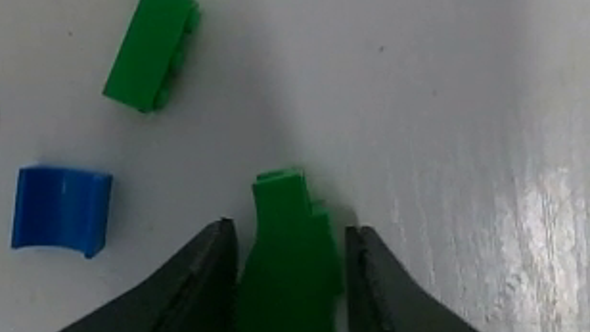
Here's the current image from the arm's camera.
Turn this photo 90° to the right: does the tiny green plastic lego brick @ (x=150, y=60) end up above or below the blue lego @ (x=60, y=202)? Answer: below
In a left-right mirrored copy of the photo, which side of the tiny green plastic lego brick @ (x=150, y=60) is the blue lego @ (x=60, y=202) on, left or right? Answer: right
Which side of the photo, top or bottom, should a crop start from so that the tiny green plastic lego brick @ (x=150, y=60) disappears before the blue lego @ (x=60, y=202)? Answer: top
